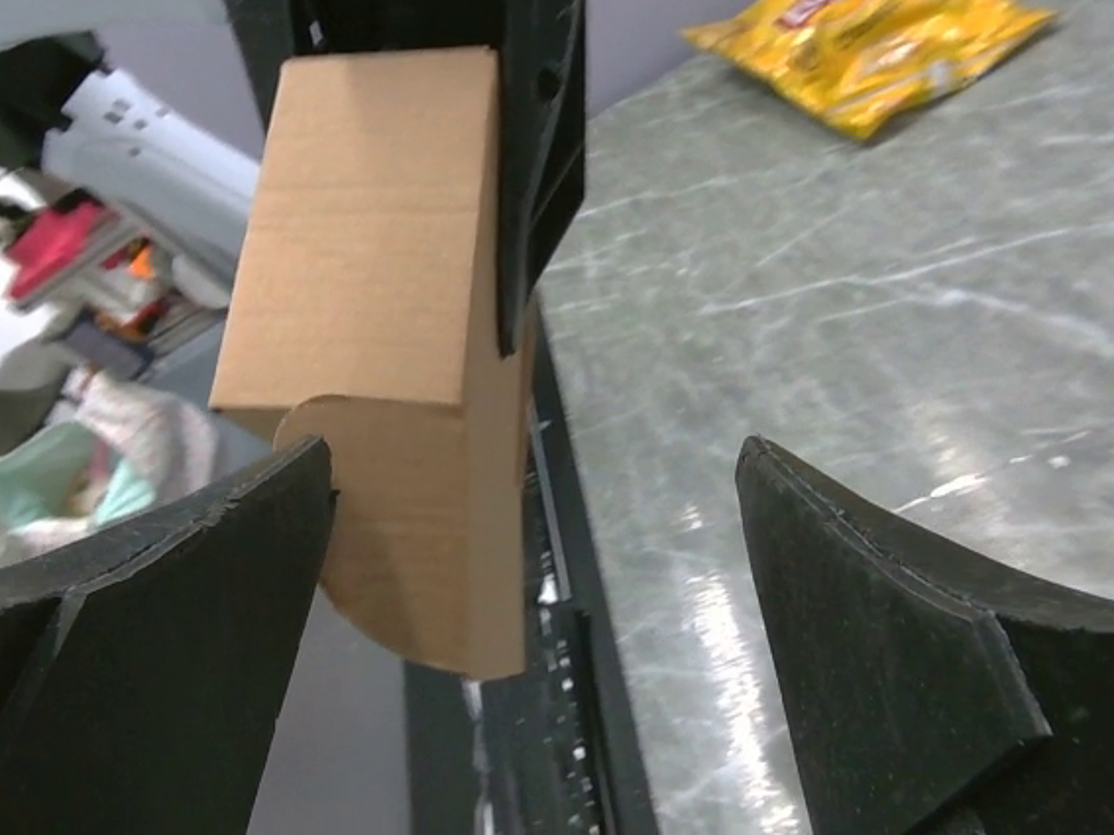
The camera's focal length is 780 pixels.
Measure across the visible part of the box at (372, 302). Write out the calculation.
Real size ≈ 15.0 cm
Endpoints: (364, 632), (379, 53)
Apparent size = √((379 − 364)² + (632 − 53)²) = 579 px
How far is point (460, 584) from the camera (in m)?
0.168
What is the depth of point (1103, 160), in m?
0.468
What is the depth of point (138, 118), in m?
0.463
